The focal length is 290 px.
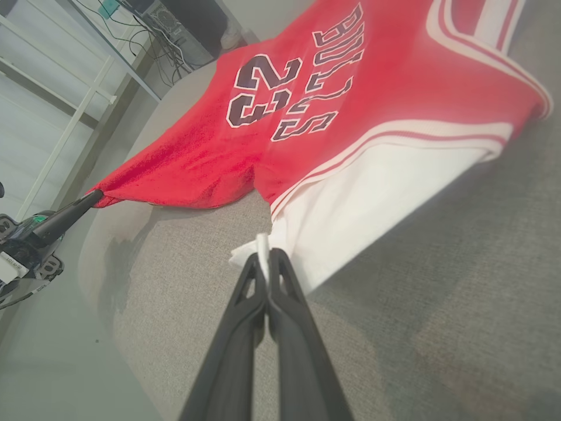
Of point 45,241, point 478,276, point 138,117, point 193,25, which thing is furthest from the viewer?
point 138,117

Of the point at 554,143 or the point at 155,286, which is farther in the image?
the point at 155,286

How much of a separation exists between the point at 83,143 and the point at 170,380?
1931 mm

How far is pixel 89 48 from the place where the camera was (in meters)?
1.64

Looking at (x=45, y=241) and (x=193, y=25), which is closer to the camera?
(x=45, y=241)

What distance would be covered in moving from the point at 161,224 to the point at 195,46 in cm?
118.6

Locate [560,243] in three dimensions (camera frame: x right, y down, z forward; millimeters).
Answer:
(123, 14, 128)

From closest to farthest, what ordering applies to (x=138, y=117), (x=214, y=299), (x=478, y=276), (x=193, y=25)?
(x=478, y=276) < (x=214, y=299) < (x=193, y=25) < (x=138, y=117)

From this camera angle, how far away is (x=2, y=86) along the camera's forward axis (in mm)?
1425

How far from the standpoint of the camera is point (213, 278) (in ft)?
0.84

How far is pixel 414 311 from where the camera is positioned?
0.15 metres

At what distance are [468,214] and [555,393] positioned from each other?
8.4 cm

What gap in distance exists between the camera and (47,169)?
161.5 cm

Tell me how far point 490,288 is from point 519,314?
0.049 feet

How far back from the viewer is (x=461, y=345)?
0.13m

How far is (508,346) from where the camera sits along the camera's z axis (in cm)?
12.1

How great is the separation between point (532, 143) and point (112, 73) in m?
2.13

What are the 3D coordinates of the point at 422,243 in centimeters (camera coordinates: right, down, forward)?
(7.7, 1.8, 16.0)

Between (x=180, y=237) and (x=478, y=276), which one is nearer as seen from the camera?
(x=478, y=276)

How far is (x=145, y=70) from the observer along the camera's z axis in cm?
181.2

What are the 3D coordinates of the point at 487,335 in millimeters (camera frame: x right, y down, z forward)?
(92, 56, 127)

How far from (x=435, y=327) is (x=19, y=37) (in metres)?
2.13

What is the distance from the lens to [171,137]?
311 millimetres
